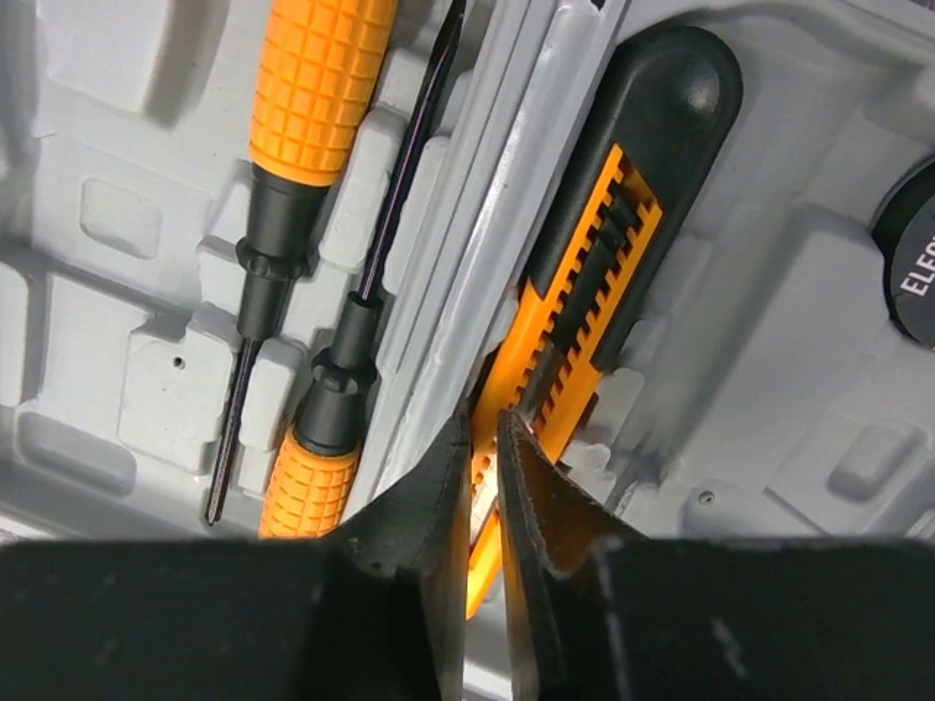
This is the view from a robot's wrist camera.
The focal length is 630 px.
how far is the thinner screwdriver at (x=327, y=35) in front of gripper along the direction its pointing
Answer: Approx. 3.6cm.
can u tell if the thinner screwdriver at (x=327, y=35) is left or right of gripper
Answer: Left.
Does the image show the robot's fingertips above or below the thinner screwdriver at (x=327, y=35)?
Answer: Below.
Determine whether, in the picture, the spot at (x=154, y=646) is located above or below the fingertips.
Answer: Below.
